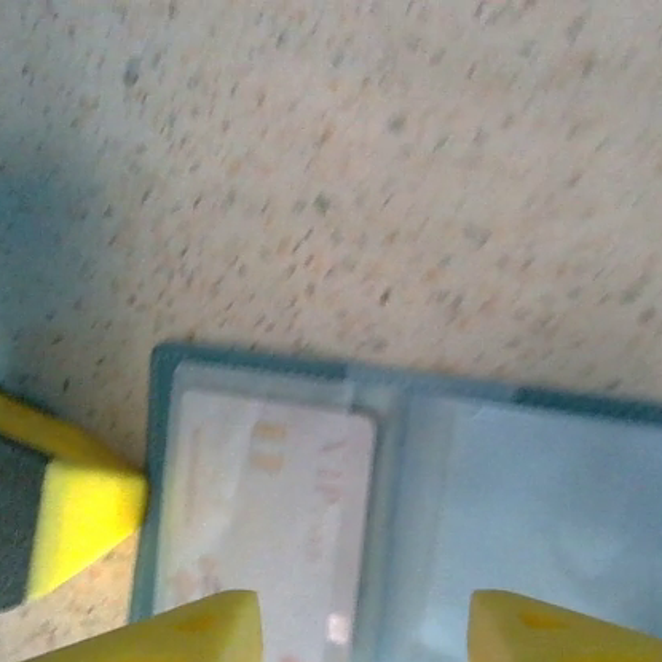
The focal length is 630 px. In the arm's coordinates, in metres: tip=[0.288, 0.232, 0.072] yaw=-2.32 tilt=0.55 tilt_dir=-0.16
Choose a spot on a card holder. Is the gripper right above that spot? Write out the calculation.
Card holder: at (560, 511)
Where the gripper would land: (440, 534)
Gap right in the picture: about 0.026 m
Gap up in the picture: about 0.005 m
Picture right, in the arm's axes = (cos(yaw), sin(yaw)) = (cos(-2.32), sin(-2.32)) = (-0.681, -0.732)
Picture up, in the arm's axes = (-sin(yaw), cos(yaw)) = (0.732, -0.681)
Move = gap right * picture right + gap up * picture up = 0.026 * (-0.681, -0.732) + 0.005 * (0.732, -0.681) = (-0.014, -0.022) m
New position = tip + move = (0.288, 0.232) + (-0.014, -0.022) = (0.274, 0.210) m
Distance to move = sqrt((-0.014)^2 + (-0.022)^2) = 0.026 m
Lined up (within 0.02 m)? 0.026 >= 0.02, so no
